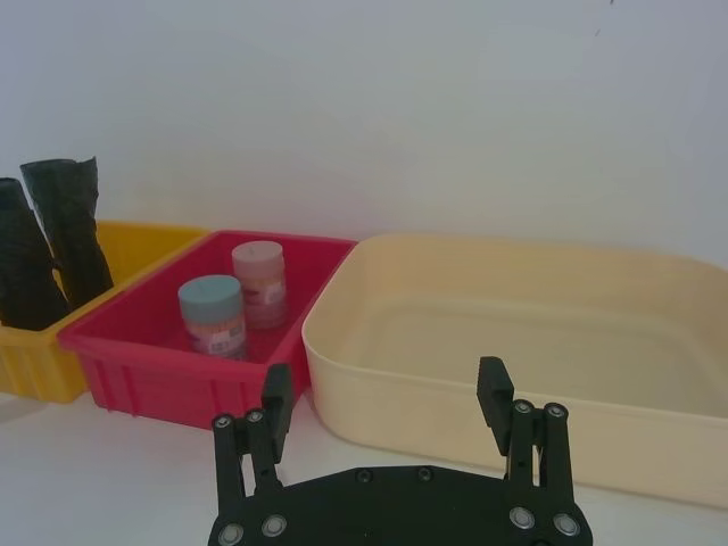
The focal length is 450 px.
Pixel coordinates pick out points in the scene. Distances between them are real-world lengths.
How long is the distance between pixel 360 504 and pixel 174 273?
39.6 cm

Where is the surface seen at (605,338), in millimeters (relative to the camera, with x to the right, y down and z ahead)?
(242, 67, 447)

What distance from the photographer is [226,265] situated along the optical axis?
1.756 ft

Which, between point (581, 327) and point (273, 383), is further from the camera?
point (581, 327)

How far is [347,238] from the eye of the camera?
555 millimetres

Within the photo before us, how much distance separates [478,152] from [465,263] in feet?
0.395

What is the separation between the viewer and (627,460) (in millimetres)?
269

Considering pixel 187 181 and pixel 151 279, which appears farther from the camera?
pixel 187 181

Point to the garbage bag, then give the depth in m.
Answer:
(21, 267), 0.397 m

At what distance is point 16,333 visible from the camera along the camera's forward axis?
1.089ft

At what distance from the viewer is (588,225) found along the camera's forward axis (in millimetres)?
490

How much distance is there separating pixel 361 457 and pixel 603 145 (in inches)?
15.23

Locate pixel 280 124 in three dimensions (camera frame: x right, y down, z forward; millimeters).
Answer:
(-97, -171, 518)

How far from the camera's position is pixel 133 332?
398mm

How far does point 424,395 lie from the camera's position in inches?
10.85

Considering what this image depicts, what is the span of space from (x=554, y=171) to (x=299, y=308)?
31.2 cm

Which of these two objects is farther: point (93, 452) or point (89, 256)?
point (89, 256)

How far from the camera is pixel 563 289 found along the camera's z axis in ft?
1.584

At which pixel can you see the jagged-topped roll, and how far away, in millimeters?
[68,217], 443 millimeters
